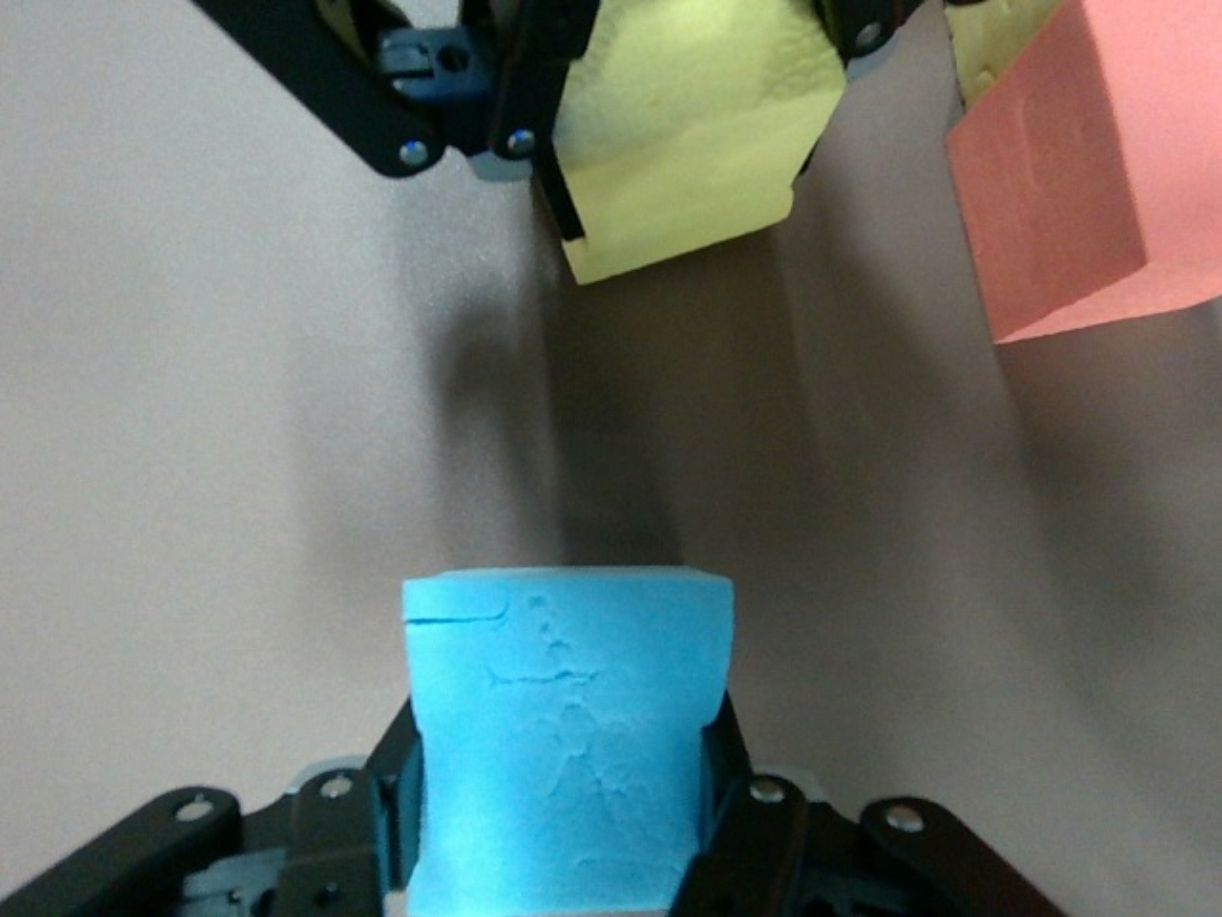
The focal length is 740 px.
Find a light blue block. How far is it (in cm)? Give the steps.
Pixel: (569, 686)
Endpoints: (424, 743), (699, 740)
Size in the image = √((699 − 424)² + (743 − 740)²) = 275 px
Actual size ≈ 4.9 cm
Distance = focal length × actual size / size in the image = 740 × 4.9 / 275 = 13.2 cm
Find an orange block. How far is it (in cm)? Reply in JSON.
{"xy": [1089, 157], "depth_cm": 16.0}
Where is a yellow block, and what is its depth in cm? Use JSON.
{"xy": [697, 106], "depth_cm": 13.9}
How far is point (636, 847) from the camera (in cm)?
13.1
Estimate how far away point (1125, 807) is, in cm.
19.5
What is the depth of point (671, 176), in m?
0.155
